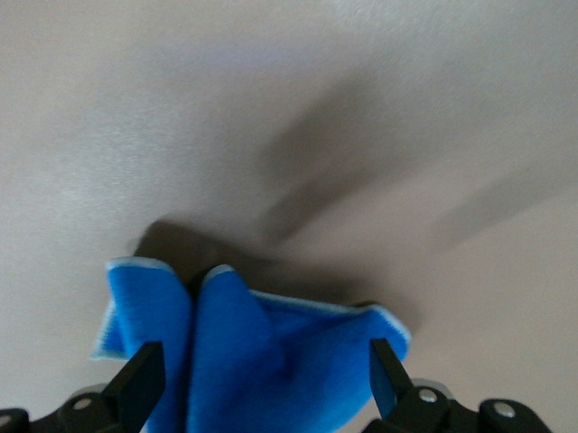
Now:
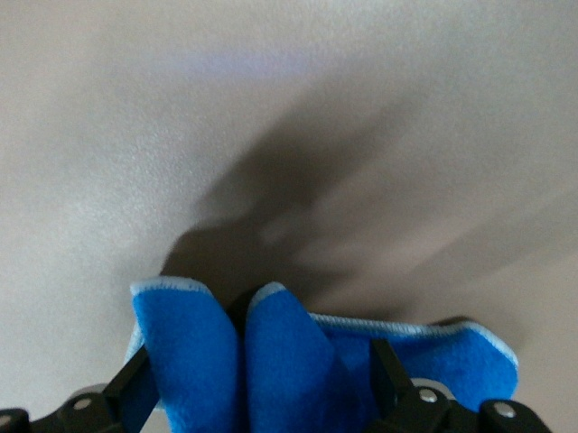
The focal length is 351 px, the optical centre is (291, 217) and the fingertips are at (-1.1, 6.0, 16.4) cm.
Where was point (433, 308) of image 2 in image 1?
[355, 292]
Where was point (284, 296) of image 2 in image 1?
[230, 275]
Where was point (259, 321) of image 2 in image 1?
[209, 294]
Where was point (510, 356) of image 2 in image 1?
[404, 332]
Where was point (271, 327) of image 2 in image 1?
[217, 300]
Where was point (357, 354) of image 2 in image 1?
[289, 325]
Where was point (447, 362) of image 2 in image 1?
[350, 332]
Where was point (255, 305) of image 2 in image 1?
[207, 281]
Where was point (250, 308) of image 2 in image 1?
[203, 283]
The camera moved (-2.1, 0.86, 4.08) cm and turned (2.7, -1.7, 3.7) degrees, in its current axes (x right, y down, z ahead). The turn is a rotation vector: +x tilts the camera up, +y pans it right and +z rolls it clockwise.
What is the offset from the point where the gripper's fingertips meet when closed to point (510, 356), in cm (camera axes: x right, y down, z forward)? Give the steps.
Match in image 1: (404, 332)
Lens distortion: small
With the camera's turn undone = (404, 332) rotated by (-2.7, 1.7, -3.7) degrees = (426, 344)
Parallax in x = 426 − 510 = -84 px
Pixels from centre = 426 − 291 = 135 px
Depth = (focal length × move right − pixels from centre × move ahead) / parallax = (351 × (-2.1) − 135 × 4.08) / (-84) = (-737.1 − 550.8) / (-84) = -1287.9 / (-84) = 15.3 cm
Right of the camera ≈ 9.7 cm
Down from the camera ≈ 6.2 cm
Offset = (right, down, depth) − fingertips = (9.7, 6.2, 15.3) − (-1.1, 6.0, 16.4) = (10.8, 0.2, -1.1) cm
Would the fingertips close on that exact spot? no
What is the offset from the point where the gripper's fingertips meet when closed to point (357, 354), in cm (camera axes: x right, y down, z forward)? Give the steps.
Match in image 1: (289, 325)
Lens distortion: small
With the camera's turn undone = (289, 325) rotated by (-2.7, 1.7, -3.7) degrees = (307, 343)
Parallax in x = 307 − 357 = -50 px
Pixels from centre = 307 − 291 = 16 px
Depth = (focal length × move right − pixels from centre × move ahead) / parallax = (351 × (-2.1) − 16 × 4.08) / (-50) = (-737.1 − 65.28) / (-50) = -802.38 / (-50) = 16.0 cm
Right of the camera = (x − centre x) × depth / focal length = (357 − 291) × 16.0 / 351 = 3.0 cm
Down from the camera = (y − centre y) × depth / focal length = (354 − 217) × 16.0 / 351 = 6.2 cm
Offset = (right, down, depth) − fingertips = (3.0, 6.2, 16.0) − (-1.1, 6.0, 16.4) = (4.1, 0.2, -0.4) cm
Would the fingertips close on that exact spot? maybe
